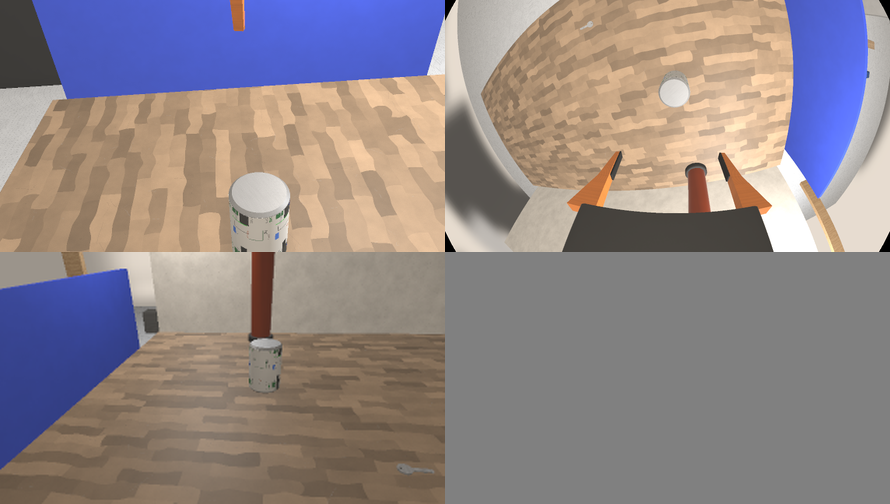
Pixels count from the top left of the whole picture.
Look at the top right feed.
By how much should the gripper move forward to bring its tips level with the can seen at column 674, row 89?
Something like 22.4 cm.
